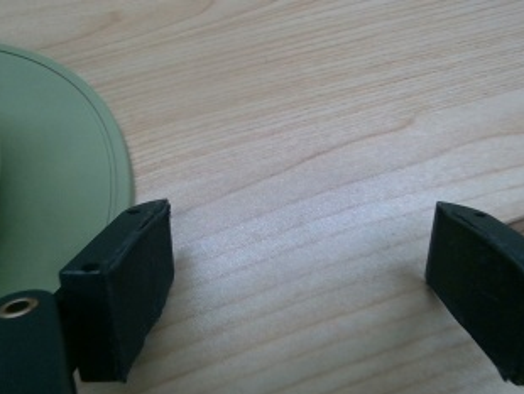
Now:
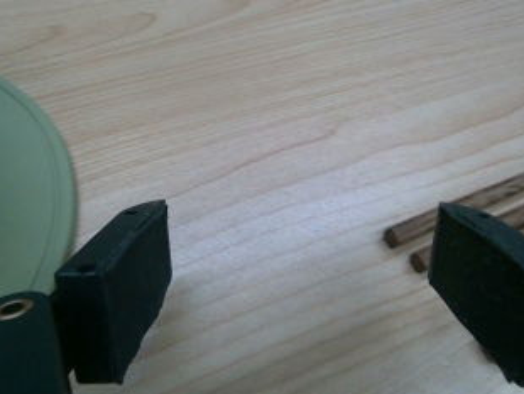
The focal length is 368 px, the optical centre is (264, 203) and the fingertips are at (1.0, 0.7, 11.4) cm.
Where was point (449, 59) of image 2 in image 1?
out of view
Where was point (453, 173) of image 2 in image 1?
out of view
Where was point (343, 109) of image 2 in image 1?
[422, 95]
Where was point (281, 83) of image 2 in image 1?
[350, 68]
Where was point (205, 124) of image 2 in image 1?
[267, 112]
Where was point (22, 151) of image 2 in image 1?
[80, 140]
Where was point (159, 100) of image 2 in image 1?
[219, 87]
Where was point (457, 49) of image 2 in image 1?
out of view
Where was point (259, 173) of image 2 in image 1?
[327, 167]
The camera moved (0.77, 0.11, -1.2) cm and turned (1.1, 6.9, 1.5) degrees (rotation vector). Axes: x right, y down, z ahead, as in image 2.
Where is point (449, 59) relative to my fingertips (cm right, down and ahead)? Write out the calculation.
In image 1: out of view, so can't triangulate
Estimated depth ≈ 18.4 cm
Right of the camera = (x - centre x) × depth / focal length = (449 - 264) × 18.4 / 368 = 9.2 cm
Down from the camera = (y - centre y) × depth / focal length = (59 - 203) × 18.4 / 368 = -7.2 cm
Offset = (right, down, depth) - fingertips = (9.2, -7.2, 18.4) - (1.0, 0.7, 11.4) = (8.2, -7.9, 7.0) cm
Between the fingers? no
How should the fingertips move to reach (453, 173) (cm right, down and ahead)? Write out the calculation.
In image 1: out of view, so can't triangulate
Estimated depth ≈ 14.7 cm
Right of the camera = (x - centre x) × depth / focal length = (453 - 264) × 14.7 / 368 = 7.5 cm
Down from the camera = (y - centre y) × depth / focal length = (173 - 203) × 14.7 / 368 = -1.2 cm
Offset = (right, down, depth) - fingertips = (7.5, -1.2, 14.7) - (1.0, 0.7, 11.4) = (6.5, -1.9, 3.3) cm
Between the fingers? no
